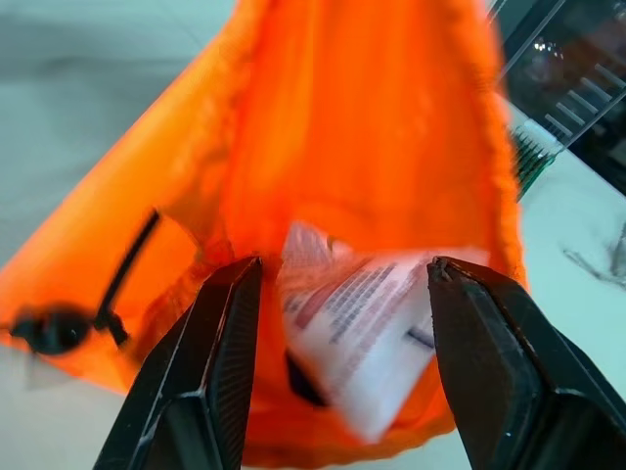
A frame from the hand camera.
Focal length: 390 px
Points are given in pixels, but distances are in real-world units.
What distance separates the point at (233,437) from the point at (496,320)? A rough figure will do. About 5 centimeters, straight-line.
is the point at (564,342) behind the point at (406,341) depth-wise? No.
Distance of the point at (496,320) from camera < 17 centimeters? Yes.
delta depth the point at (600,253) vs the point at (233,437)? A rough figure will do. 31 centimeters farther.
